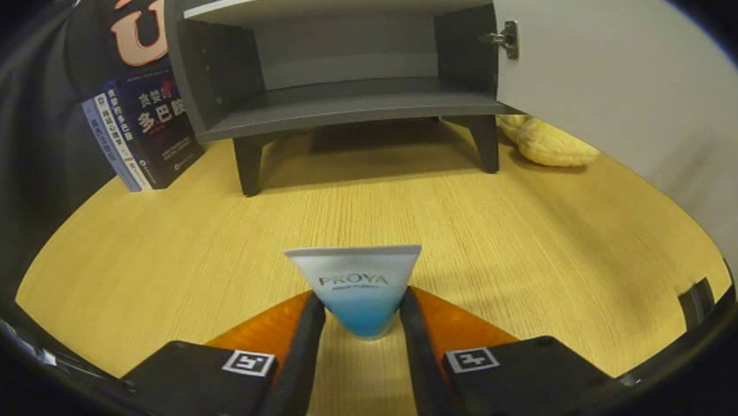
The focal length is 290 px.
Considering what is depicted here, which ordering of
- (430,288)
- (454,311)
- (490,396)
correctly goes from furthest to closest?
(430,288), (454,311), (490,396)

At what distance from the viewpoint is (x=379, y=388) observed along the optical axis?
0.167m

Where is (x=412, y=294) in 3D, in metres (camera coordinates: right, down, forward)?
(0.023, 0.053, 0.147)

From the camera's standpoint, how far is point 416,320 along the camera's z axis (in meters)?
0.116

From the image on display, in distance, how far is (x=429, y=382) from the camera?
7.3 centimetres

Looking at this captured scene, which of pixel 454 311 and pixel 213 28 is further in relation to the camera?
pixel 213 28

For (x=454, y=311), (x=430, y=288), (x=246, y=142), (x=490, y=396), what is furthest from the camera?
(x=246, y=142)

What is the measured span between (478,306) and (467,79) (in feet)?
1.571

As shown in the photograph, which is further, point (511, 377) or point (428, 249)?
point (428, 249)

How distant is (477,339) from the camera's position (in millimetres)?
95

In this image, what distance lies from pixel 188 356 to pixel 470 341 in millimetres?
102

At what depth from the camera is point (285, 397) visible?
0.063 m

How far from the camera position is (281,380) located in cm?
7.2

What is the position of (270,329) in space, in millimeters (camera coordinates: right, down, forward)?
(-42, 60, 108)

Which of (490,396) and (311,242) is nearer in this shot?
(490,396)

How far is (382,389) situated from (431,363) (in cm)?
12.1

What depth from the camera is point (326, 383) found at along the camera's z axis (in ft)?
0.567

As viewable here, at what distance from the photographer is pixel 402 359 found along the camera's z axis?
0.612ft

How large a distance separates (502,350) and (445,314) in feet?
0.145

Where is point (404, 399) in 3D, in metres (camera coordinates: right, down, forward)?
(0.026, 0.154, 0.157)

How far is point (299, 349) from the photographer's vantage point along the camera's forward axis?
93 mm

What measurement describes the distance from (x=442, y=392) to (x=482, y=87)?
0.510 meters

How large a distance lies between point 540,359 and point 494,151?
395mm
